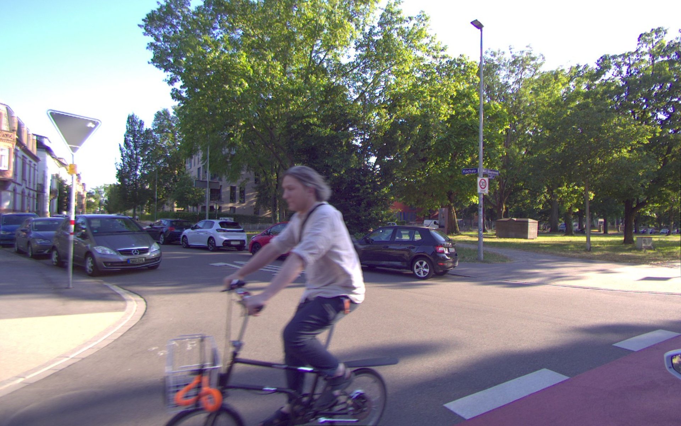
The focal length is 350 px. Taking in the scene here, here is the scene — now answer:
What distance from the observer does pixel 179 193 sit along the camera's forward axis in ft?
145

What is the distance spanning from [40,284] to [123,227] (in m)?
3.34

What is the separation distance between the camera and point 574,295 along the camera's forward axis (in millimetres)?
7373

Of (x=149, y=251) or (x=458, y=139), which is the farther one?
(x=458, y=139)

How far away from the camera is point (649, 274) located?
10.6 meters

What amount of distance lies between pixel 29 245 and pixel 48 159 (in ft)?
223

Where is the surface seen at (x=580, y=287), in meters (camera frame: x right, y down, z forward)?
(5.83, 1.69, 8.58)

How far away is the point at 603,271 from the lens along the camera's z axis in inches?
416

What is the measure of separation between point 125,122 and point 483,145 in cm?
4230

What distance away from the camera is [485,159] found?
24.7 meters

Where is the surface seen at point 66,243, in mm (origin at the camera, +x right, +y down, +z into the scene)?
(-5662, 547, 7148)

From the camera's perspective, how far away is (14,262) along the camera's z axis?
964 cm

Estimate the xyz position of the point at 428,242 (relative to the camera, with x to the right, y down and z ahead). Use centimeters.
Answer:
(239, 74, 978)

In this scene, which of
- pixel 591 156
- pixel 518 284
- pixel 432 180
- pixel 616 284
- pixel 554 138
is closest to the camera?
pixel 518 284

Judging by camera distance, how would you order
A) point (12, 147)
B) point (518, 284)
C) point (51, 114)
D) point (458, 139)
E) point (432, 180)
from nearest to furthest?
point (51, 114), point (518, 284), point (458, 139), point (432, 180), point (12, 147)

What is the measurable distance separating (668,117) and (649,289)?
19.9 m

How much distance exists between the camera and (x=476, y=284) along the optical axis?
848cm

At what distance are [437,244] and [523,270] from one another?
3.32 meters

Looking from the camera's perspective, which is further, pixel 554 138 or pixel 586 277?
pixel 554 138

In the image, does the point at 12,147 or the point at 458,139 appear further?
the point at 12,147

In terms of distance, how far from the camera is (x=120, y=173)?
42163 mm

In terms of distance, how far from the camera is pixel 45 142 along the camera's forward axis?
64215 millimetres

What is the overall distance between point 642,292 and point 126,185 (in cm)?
4902
